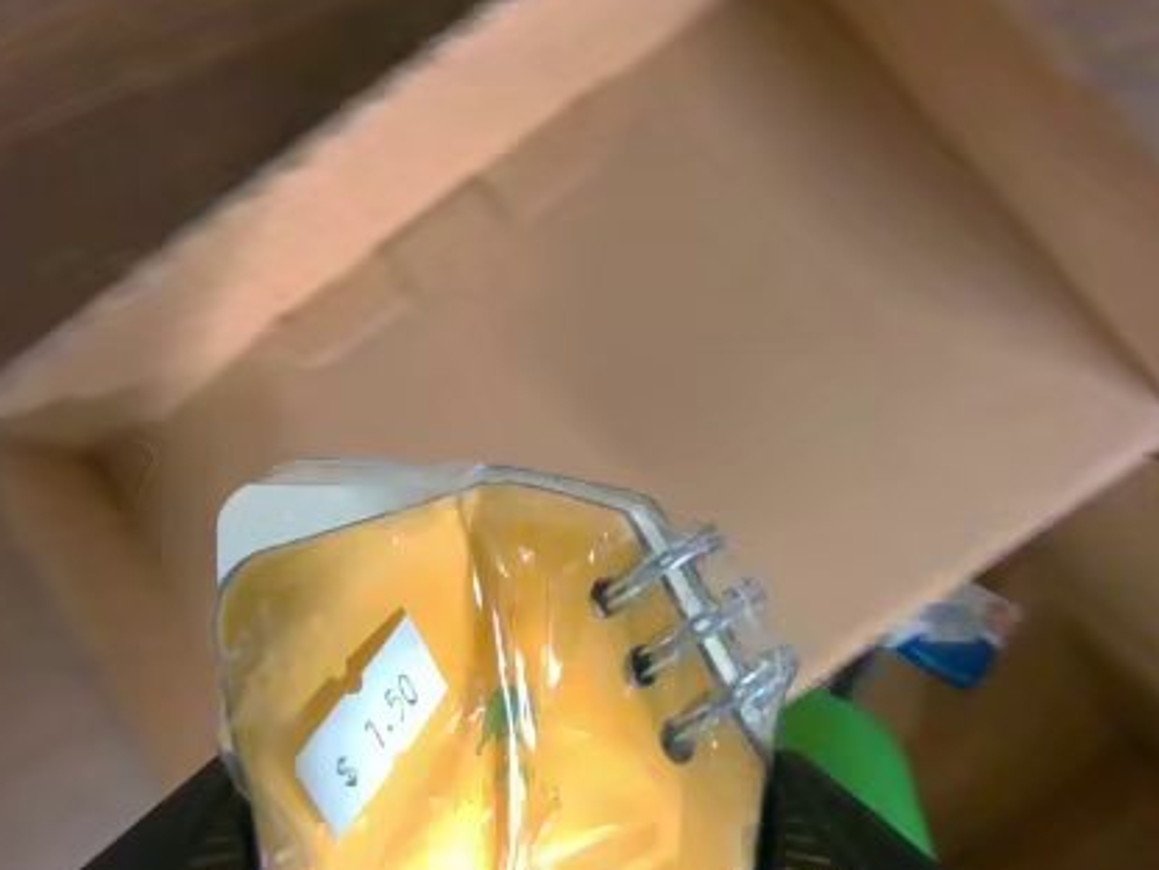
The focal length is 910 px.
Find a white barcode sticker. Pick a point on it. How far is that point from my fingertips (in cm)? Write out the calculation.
Where the fingertips would meet: pixel (513, 799), depth ≈ 9.5 cm
White barcode sticker: pixel (366, 731), depth ≈ 8.6 cm
Forward = object depth − fingertip depth = 8.6 − 9.5 = -0.9 cm
Right of the fingertips ≈ -1.4 cm
Down from the fingertips ≈ -1.0 cm
Straight-line distance = √(forward² + right² + down²) = √((-0.9)² + (-1.4)² + (-1.0)²) = 1.9 cm
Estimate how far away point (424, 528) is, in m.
0.085
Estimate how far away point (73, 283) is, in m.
0.261
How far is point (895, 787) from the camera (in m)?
0.239
